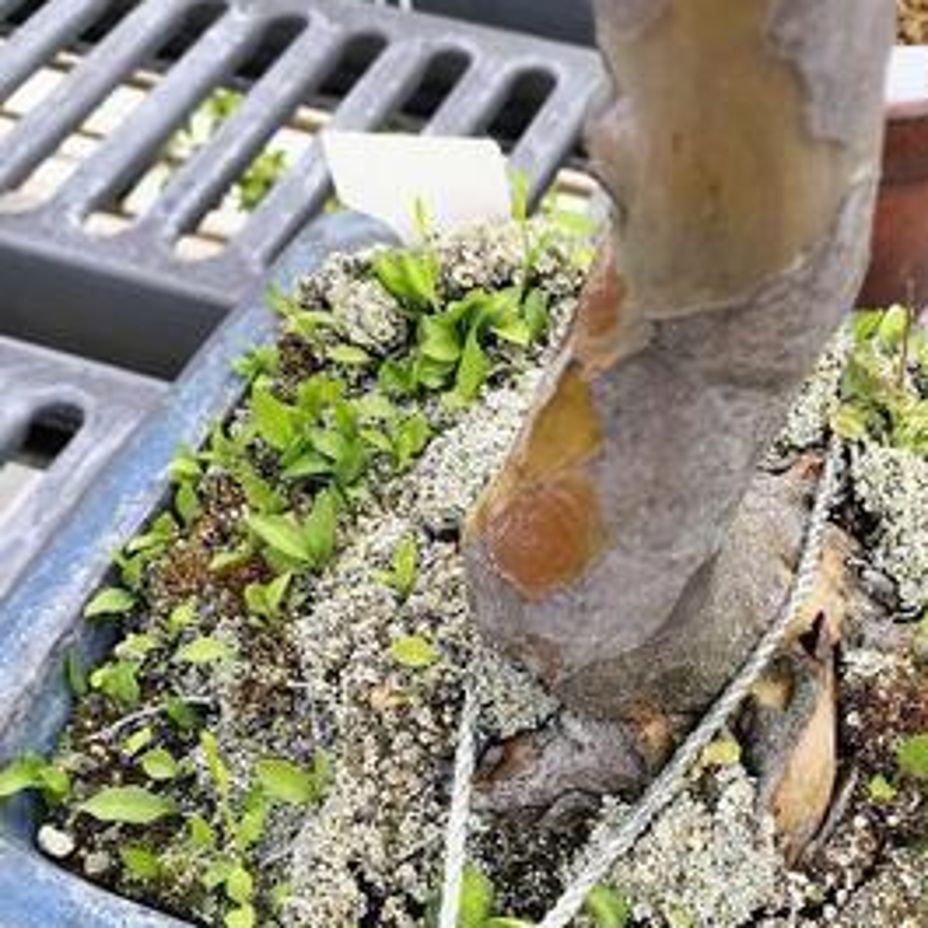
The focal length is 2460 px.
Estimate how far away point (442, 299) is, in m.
0.796
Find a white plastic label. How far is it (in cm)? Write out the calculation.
Position in the image: (418, 180)
Opposite edges: (327, 166), (509, 194)
Span in the image = √((509 - 327)² + (194 - 166)²) = 184 px
Real span ≈ 6.0 cm
Distance = focal length × real span / span in the image = 2460 × 6.0 / 184 = 80.2 cm
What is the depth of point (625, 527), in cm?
61.7
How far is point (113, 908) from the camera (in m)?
0.670
